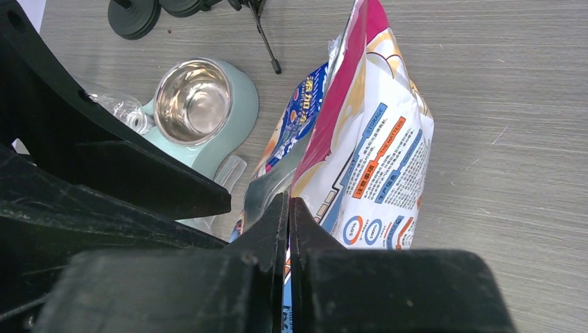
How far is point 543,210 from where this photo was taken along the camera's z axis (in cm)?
35.2

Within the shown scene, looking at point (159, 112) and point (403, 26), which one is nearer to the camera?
point (403, 26)

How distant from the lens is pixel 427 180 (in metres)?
0.39

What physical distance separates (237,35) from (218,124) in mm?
170

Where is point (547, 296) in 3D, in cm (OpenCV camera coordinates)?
(29.1, 14.9, 34.4)

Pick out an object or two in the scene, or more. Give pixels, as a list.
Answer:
- clear plastic scoop [229, 170]
- bag [374, 139]

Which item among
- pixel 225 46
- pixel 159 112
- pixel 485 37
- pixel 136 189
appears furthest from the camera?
pixel 225 46

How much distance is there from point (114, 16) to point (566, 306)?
808 mm

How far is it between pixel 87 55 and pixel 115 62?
0.08 metres

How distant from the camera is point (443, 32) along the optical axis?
1.316 feet

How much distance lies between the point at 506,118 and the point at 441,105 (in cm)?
7.8

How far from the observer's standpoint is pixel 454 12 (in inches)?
15.71

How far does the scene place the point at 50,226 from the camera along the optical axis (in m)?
0.09

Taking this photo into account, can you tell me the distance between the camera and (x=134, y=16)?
538mm

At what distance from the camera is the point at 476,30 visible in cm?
39.0

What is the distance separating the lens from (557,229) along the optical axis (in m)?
0.35

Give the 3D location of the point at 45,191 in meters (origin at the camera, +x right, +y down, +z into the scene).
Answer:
(-0.071, 0.007, 0.085)

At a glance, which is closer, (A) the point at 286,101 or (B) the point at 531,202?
(B) the point at 531,202
